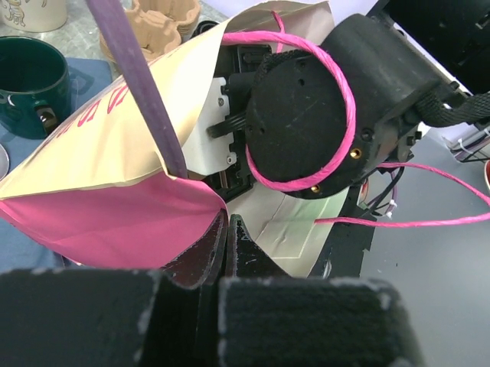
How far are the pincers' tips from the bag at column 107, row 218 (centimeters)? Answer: 9.4 centimeters
